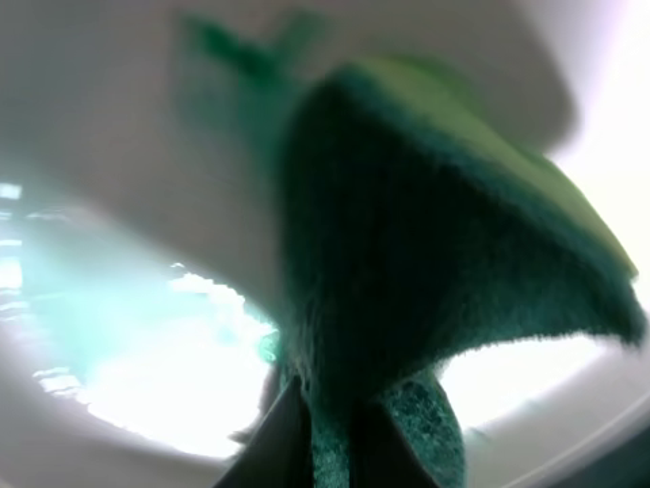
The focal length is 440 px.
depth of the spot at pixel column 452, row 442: 0.109 m
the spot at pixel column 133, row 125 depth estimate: 0.075 m
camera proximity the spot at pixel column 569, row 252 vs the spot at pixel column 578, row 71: the spot at pixel column 578, row 71
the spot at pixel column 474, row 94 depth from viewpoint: 0.088 m
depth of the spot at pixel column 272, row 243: 0.094 m
